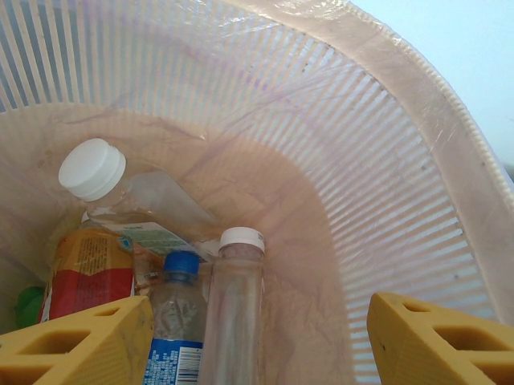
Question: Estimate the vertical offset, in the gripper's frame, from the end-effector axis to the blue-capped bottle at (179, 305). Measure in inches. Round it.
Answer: Down: 5 in.

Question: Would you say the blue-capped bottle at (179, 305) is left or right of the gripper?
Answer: Left.

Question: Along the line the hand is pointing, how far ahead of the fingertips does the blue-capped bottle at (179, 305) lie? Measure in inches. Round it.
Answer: Approx. 5 in.

